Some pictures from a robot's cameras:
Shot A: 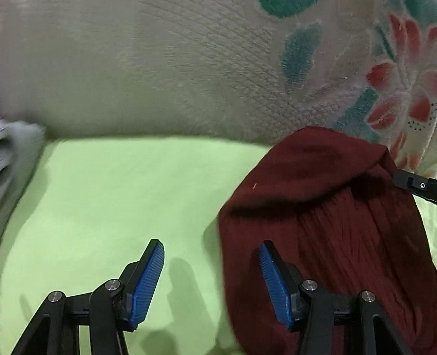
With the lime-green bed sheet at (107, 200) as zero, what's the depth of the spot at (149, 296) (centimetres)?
-6.5 cm.
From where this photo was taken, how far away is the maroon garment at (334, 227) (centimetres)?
Roughly 13.6 cm from the viewpoint.
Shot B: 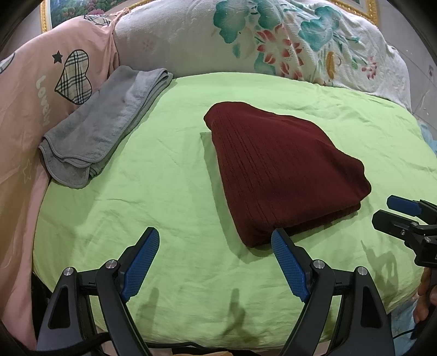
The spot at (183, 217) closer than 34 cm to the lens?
yes
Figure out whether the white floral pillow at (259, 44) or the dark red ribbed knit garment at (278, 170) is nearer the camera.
Looks like the dark red ribbed knit garment.
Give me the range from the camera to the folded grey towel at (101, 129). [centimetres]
It's roughly 34.1 cm from the lens.
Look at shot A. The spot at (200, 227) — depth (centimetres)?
Close to 14.6 cm.
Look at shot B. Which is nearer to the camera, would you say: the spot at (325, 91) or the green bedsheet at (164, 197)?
Going with the green bedsheet at (164, 197).
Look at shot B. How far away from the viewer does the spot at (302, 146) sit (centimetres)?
22.0 cm.
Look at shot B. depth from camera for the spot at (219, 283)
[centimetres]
Close to 17.9 cm.
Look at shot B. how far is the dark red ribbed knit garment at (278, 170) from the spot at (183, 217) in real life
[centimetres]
14.4 cm or so.
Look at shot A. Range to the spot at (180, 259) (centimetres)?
Estimated at 13.3 cm.
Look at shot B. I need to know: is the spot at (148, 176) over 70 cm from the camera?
no
